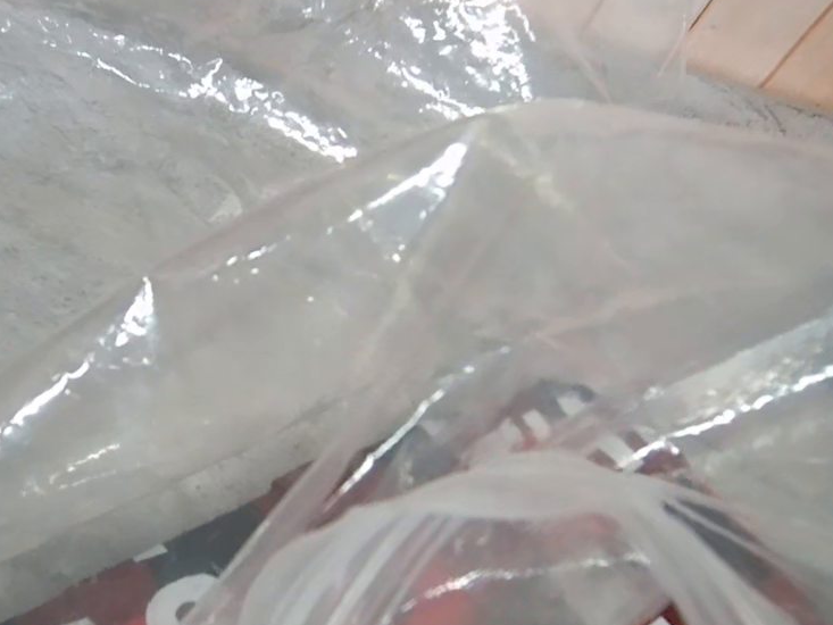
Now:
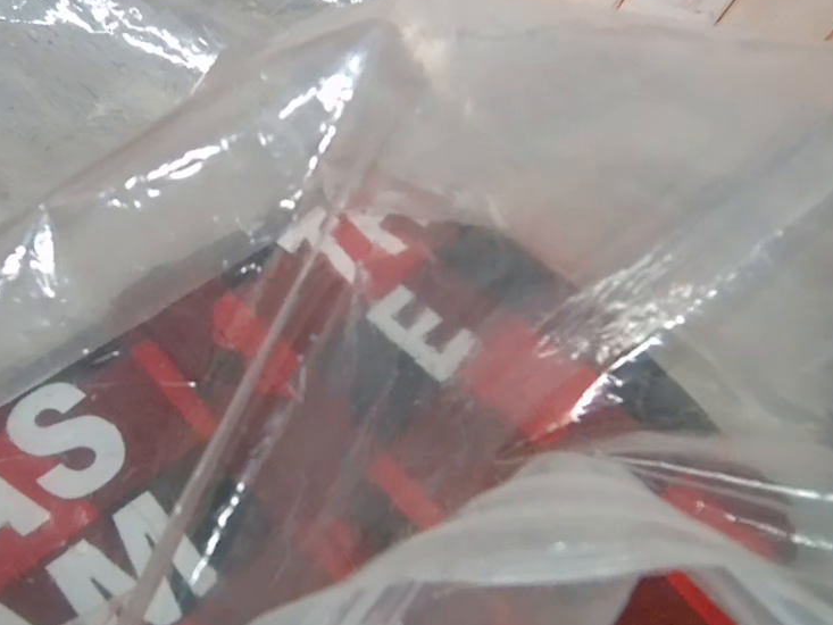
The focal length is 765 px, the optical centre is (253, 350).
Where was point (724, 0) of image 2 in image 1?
[700, 2]
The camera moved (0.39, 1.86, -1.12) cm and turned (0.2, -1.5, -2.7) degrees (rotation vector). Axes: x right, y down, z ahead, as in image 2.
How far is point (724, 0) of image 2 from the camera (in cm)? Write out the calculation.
Match in image 1: (700, 2)
Lens distortion: small, but non-square pixels can throw off triangulation
Depth by eye ≈ 46.9 cm
